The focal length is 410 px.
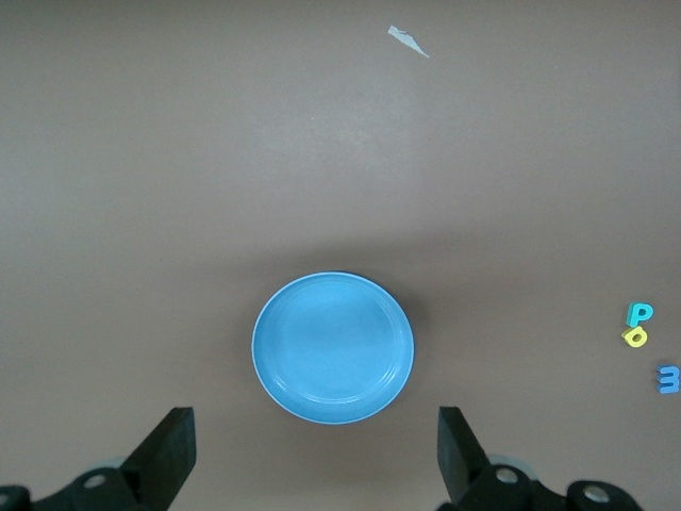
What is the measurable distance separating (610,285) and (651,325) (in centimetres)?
7.7

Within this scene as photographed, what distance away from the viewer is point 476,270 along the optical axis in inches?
19.82

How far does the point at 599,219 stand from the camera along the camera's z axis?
490 millimetres

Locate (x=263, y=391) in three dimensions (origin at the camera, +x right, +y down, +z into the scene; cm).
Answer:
(-10.5, 17.1, 53.8)

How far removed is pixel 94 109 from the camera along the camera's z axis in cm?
47.4

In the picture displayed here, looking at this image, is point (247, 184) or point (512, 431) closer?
point (247, 184)

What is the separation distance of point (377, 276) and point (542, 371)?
247 mm

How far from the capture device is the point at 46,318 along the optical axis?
0.523 m

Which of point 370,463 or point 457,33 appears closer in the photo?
point 457,33

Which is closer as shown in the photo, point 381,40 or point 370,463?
point 381,40

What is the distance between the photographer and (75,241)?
504 millimetres

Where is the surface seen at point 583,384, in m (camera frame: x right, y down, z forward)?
(0.310, 0.161, 0.529)

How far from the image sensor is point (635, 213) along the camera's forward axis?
48.8cm

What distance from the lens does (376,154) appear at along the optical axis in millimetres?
480

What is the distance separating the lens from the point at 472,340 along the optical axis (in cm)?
52.0

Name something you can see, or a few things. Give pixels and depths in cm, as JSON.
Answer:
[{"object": "blue plate", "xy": [332, 347], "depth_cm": 51.9}]

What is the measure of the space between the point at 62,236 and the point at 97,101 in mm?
169

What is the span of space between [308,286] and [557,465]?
1.359ft
